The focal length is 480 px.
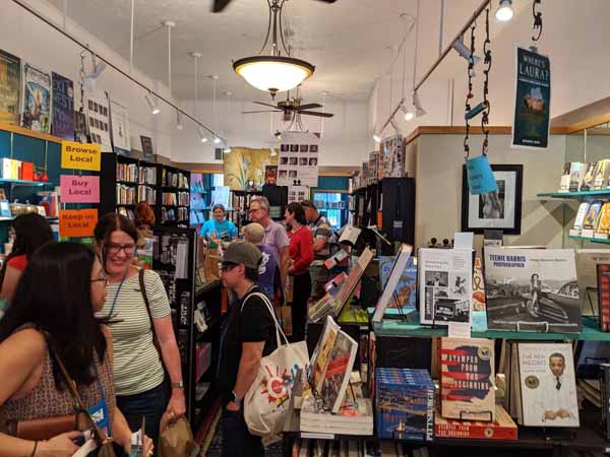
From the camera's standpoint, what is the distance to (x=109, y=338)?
67.9 inches

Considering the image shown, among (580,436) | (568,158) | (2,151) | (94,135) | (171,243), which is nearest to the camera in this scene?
(580,436)

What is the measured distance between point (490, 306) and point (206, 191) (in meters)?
11.7

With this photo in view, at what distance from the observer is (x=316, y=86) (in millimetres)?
11008

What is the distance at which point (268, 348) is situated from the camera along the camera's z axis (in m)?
2.51

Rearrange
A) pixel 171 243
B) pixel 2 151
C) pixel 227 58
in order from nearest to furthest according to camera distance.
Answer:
pixel 171 243 < pixel 2 151 < pixel 227 58

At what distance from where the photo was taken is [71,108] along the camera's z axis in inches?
272

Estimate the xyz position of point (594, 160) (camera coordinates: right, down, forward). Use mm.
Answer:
(2634, -616, 4367)

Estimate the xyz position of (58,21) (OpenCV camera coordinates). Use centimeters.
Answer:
(-356, -298, 692)

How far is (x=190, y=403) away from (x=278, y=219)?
6.94 meters

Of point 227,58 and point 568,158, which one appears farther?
point 227,58

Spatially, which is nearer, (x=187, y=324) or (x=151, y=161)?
(x=187, y=324)

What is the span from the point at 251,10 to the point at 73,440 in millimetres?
6355

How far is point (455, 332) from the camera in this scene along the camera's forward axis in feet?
6.63

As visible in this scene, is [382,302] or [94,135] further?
[94,135]

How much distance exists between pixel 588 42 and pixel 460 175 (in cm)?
186

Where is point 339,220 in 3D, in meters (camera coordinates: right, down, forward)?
(1.00, -0.22, 14.10)

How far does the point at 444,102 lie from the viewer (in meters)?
10.1

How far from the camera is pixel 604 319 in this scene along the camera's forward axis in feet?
6.76

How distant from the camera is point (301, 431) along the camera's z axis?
191 centimetres

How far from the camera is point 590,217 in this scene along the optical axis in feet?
13.3

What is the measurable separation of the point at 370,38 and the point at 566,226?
4.54m

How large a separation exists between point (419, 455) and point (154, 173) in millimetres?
8283
